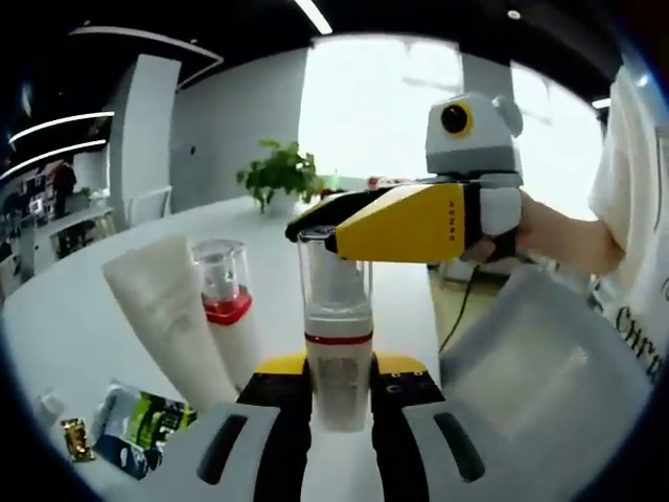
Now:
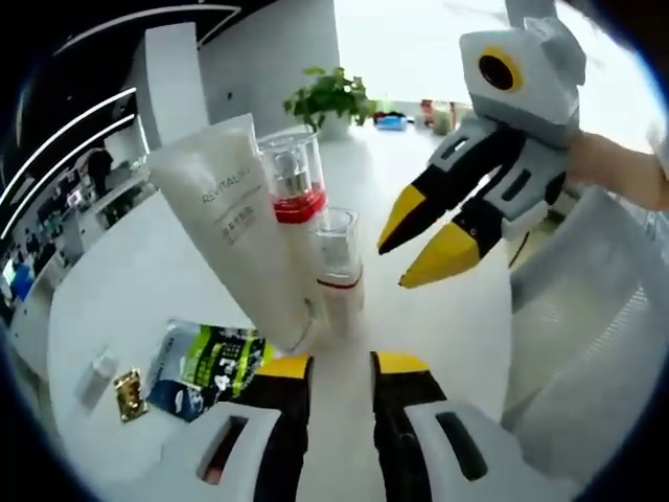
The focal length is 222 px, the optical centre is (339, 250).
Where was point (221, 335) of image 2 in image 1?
[160, 404]
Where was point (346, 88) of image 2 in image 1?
[297, 165]
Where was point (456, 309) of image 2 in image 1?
hidden
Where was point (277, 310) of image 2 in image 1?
[209, 396]
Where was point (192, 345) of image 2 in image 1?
[134, 409]
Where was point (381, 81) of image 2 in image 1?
[333, 157]
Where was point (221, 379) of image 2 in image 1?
[161, 444]
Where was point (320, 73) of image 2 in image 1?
[275, 147]
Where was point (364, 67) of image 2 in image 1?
[320, 142]
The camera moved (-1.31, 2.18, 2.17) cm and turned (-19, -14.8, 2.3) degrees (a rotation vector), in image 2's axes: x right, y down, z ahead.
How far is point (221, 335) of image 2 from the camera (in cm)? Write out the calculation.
In image 1: (160, 404)
Lens distortion: too large to triangulate
Estimated depth ≈ 20.2 cm
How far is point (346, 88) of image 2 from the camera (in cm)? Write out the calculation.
In image 1: (297, 165)
Lens distortion: too large to triangulate
Estimated depth ≈ 72.2 cm
